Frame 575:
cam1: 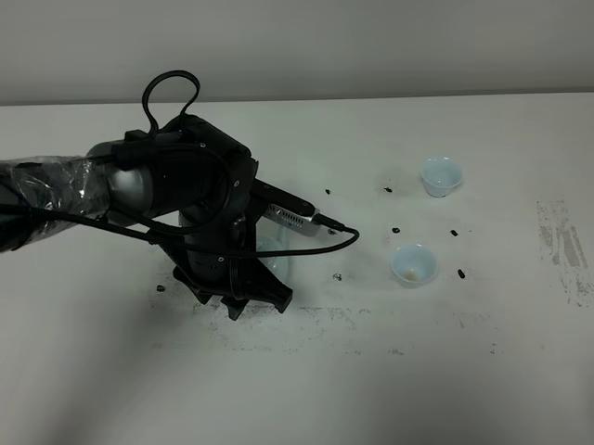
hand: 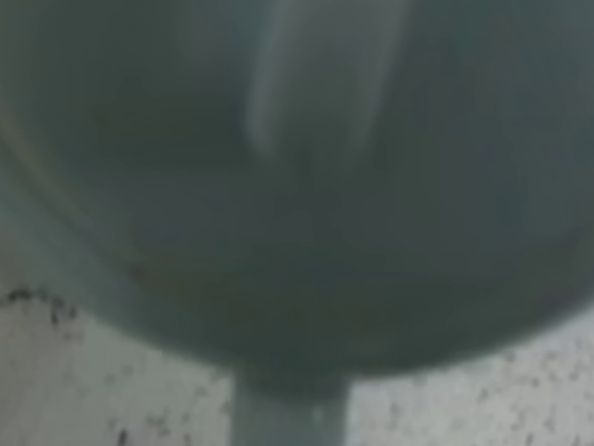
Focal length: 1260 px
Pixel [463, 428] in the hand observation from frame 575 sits 6.7 in from the camera.
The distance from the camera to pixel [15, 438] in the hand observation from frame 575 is 6.7 in.
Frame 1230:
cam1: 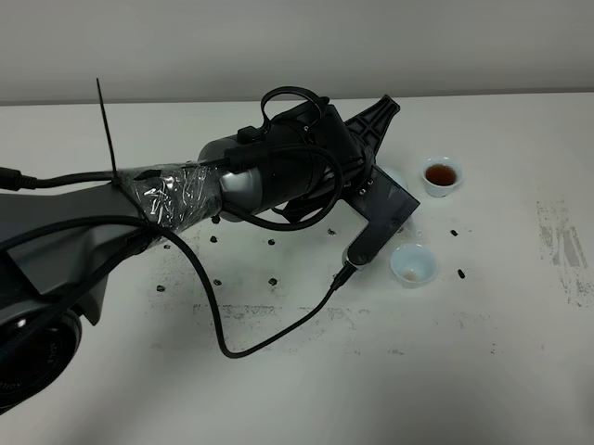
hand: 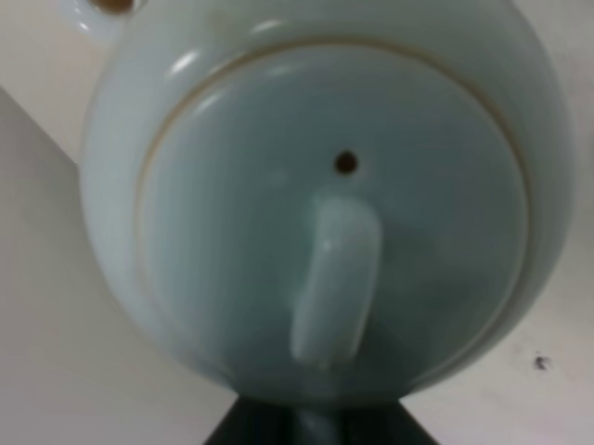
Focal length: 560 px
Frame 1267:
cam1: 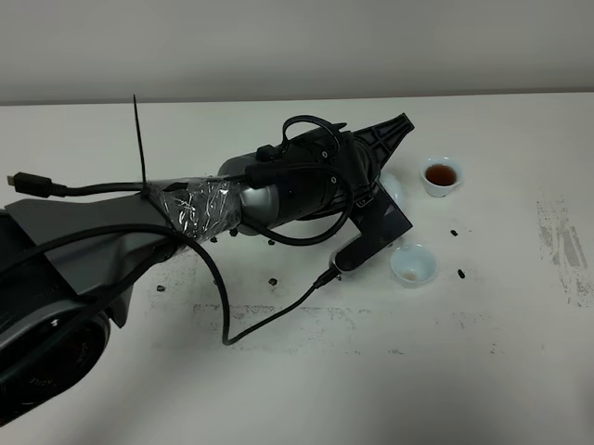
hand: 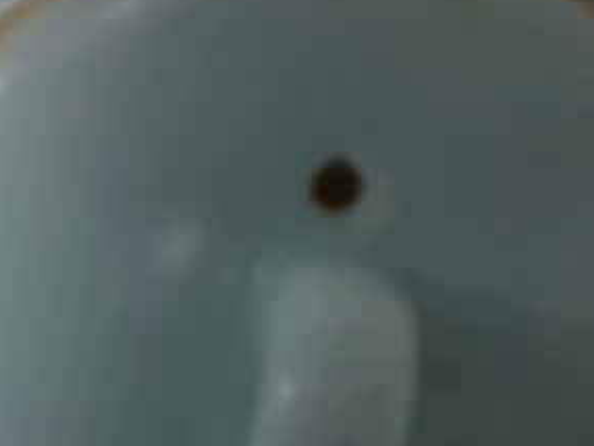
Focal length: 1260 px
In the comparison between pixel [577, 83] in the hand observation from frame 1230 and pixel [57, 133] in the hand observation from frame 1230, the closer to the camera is pixel [577, 83] in the hand observation from frame 1230.
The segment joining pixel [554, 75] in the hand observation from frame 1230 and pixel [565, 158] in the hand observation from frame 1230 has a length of 1.1 in.
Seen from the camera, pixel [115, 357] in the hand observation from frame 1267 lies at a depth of 3.1 in.
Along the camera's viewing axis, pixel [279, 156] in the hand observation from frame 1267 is 3.0 in out.
